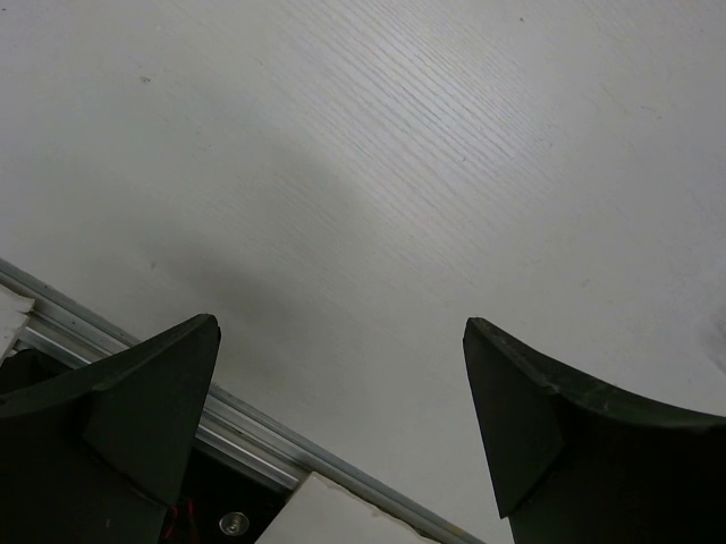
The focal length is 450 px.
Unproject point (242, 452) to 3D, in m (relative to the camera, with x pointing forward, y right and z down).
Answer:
(0.306, -0.077, 0.122)

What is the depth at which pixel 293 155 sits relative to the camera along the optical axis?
0.859 ft

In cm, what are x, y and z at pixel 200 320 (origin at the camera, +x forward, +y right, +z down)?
(13.8, -4.8, 1.4)

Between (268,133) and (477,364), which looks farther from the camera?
(268,133)

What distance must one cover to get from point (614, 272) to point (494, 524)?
8.36 inches

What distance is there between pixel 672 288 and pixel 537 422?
0.954 ft

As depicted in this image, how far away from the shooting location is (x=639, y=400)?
0.079 metres

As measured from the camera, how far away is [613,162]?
0.934 ft

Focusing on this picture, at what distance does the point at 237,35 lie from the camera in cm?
24.3

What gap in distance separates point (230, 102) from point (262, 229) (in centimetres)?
7.4

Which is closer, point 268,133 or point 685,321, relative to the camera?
point 268,133

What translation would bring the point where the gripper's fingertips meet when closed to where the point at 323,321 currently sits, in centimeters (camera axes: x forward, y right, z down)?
(14.0, -1.4, 1.2)

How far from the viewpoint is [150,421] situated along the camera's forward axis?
4.05 inches

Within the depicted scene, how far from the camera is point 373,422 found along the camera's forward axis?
31.1 centimetres

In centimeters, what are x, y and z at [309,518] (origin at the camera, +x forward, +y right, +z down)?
(31.9, -3.3, 17.5)

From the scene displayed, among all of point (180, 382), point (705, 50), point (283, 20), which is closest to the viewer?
point (180, 382)

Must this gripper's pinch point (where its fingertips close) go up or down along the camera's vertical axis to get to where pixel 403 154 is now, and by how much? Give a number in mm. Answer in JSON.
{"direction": "up", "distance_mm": 90}

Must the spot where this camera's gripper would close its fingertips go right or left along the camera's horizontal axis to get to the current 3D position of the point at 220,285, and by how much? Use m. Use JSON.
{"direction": "left", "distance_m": 0.078}

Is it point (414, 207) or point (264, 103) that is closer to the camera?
point (264, 103)

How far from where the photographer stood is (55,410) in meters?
0.071

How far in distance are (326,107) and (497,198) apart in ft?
0.395

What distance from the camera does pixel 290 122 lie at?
0.845 ft

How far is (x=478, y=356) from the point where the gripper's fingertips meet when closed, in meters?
0.046

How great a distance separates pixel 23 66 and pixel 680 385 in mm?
476

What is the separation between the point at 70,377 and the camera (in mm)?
91

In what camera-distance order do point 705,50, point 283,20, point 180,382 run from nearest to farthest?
point 180,382 < point 283,20 < point 705,50

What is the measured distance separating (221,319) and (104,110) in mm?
136
